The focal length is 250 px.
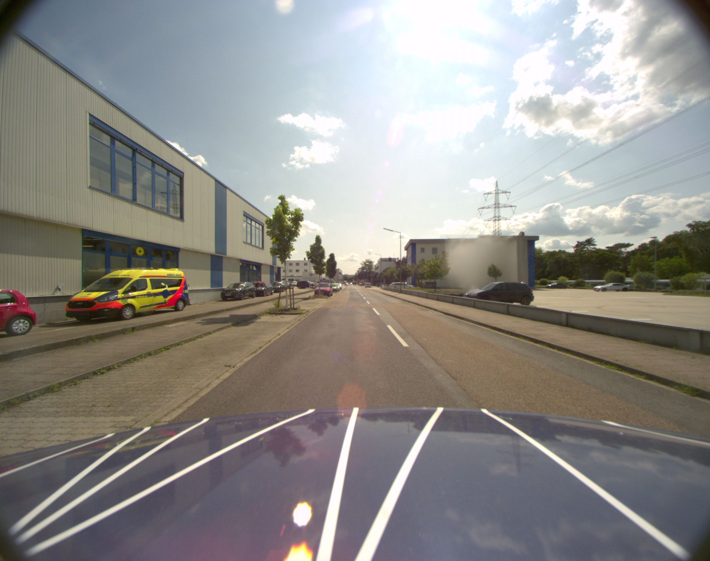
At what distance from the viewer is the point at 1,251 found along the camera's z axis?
8.81 meters

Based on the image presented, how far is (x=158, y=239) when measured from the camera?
15.3 metres

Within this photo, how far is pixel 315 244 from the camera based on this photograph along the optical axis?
26355 mm

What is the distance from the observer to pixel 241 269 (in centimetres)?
2699

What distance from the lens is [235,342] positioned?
7.16 m

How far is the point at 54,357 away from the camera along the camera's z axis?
17.1 feet

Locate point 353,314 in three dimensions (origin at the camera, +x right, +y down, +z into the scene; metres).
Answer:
(-0.15, 1.58, 12.79)

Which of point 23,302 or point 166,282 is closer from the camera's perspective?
point 23,302

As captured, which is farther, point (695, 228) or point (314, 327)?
point (695, 228)

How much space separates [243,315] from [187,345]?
5.41m

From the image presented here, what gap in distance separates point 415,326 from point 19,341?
12.4m

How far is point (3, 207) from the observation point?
8.58 m

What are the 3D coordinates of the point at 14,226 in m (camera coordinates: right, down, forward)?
(-12.53, -2.07, 9.14)

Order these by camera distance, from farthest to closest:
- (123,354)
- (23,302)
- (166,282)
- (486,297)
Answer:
(486,297) → (166,282) → (23,302) → (123,354)

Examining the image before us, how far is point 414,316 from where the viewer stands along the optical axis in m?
12.1

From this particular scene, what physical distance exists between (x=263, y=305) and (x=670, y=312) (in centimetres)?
2291

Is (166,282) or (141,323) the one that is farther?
(166,282)

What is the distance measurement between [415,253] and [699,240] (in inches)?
2098

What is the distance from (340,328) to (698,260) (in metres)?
76.9

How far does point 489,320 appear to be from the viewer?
10267mm

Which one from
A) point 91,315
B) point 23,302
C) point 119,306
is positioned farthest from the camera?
point 119,306

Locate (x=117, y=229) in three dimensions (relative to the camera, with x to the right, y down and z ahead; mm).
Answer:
(-12166, -2709, 12716)

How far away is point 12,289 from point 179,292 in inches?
223
